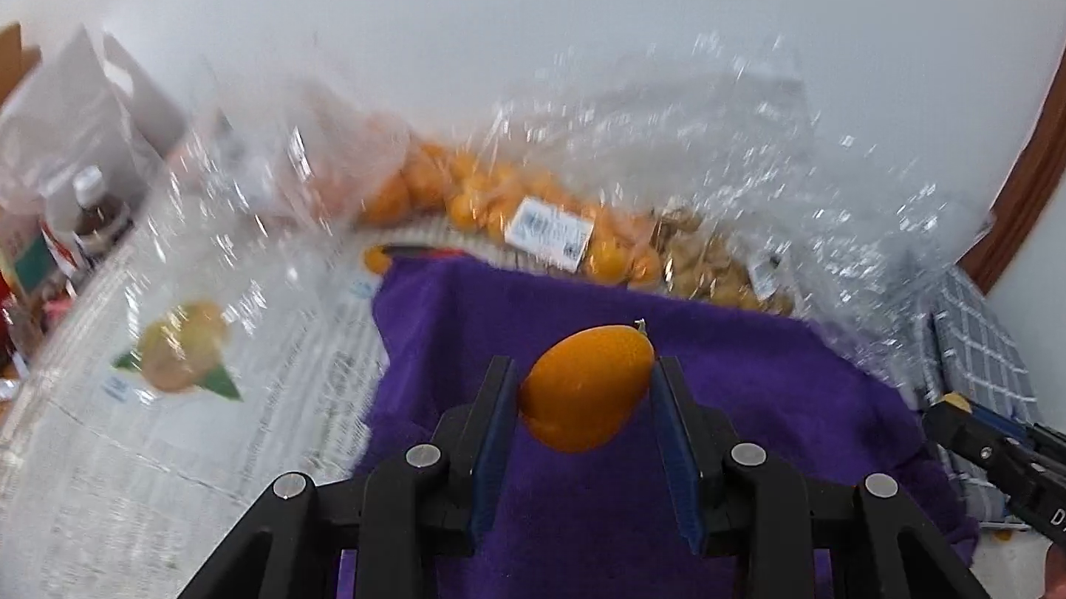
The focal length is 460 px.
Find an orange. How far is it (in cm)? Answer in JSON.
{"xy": [584, 388], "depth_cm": 11.1}
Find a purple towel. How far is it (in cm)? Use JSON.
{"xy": [584, 589], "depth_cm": 15.4}
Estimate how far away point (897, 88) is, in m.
0.386
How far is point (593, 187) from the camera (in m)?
0.357
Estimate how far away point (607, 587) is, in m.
0.156
